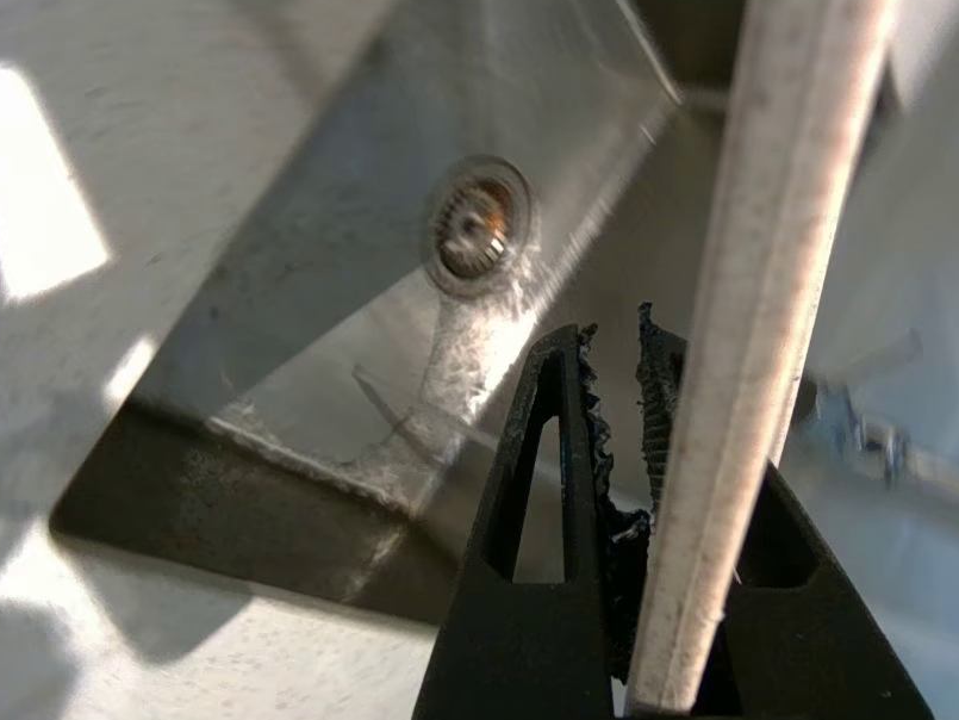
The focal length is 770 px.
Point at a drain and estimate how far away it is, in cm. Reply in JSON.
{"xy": [480, 210], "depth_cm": 63.8}
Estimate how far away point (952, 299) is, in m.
0.638
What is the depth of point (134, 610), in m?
0.288
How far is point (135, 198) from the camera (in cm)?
23.3
